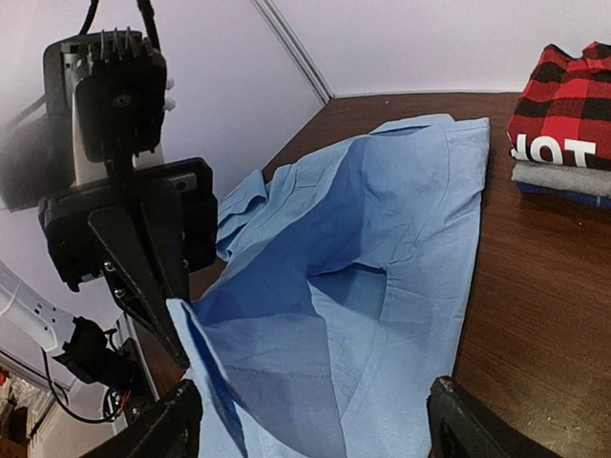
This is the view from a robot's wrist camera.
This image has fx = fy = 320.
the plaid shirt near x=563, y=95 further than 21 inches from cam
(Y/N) N
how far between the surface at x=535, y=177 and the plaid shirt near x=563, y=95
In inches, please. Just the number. 3.8
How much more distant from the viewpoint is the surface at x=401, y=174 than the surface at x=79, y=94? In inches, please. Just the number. 11.9
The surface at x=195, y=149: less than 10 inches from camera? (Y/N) N
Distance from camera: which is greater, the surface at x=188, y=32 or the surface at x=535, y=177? surface at x=188, y=32
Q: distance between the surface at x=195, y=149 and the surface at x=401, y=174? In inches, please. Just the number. 18.2
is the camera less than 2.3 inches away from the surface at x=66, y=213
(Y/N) N
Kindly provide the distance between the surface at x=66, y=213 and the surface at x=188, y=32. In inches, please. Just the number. 24.8
